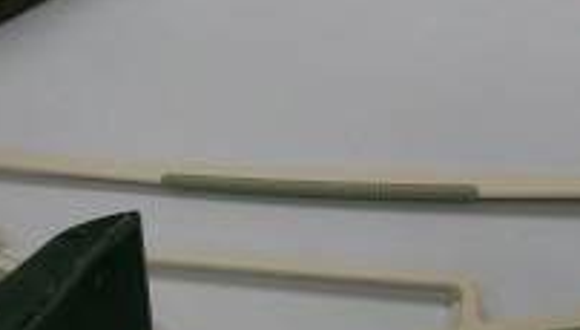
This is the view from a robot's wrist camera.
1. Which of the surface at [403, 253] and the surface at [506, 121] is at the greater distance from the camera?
the surface at [506, 121]
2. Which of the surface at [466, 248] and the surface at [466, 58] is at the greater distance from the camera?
the surface at [466, 58]
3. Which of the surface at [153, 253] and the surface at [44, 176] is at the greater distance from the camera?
the surface at [44, 176]
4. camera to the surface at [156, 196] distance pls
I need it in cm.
roughly 30.9 cm
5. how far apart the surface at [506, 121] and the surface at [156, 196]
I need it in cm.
roughly 17.6 cm
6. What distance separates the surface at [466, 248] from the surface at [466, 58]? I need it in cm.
roughly 14.6 cm
